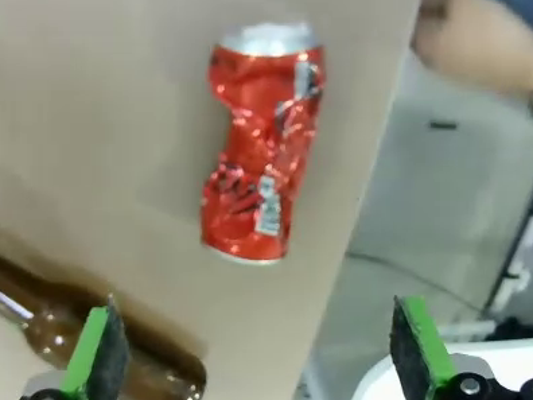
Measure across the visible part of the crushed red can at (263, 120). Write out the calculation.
Real size ≈ 12.4 cm
Endpoints: (256, 263), (269, 24)
Size in pixels = √((269 − 256)² + (263 − 24)²) = 239 px
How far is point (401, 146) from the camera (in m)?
1.331
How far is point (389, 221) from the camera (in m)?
1.421
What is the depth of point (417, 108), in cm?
129.5
